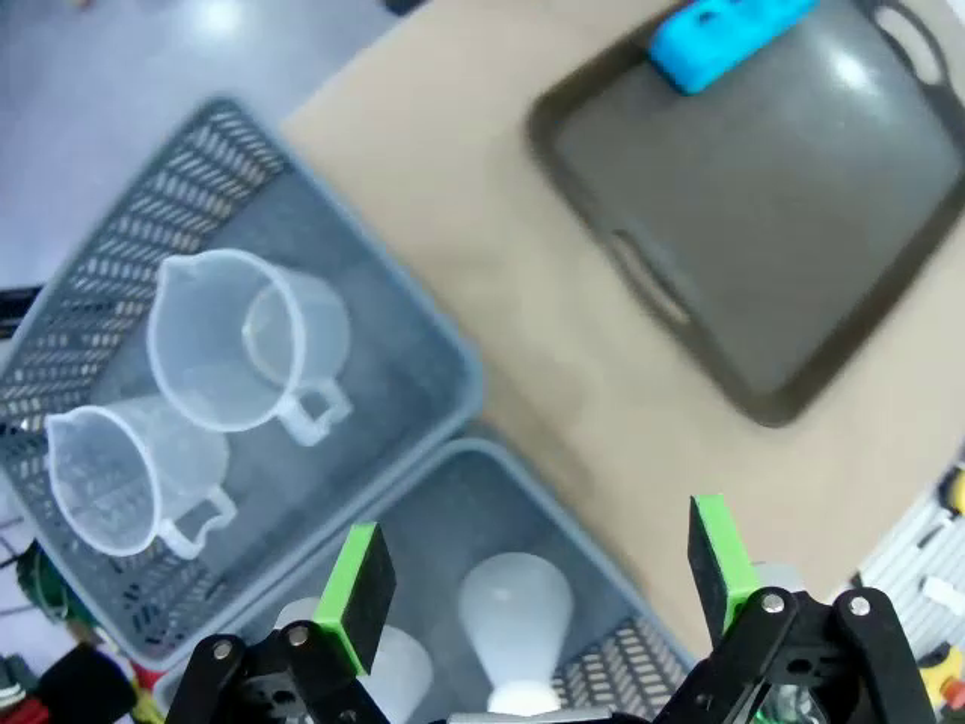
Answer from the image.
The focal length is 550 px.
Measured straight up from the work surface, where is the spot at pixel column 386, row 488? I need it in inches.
5 in.
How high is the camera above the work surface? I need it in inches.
15 in.
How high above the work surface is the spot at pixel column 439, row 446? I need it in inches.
5 in.
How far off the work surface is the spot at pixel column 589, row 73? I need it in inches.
1 in.
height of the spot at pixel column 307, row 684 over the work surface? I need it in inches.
12 in.
